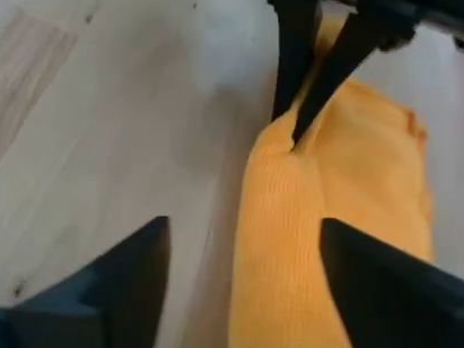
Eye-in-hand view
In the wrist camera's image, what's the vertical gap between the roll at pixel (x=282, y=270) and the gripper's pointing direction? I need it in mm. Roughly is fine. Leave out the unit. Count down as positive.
35
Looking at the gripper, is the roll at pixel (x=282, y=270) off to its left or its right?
right
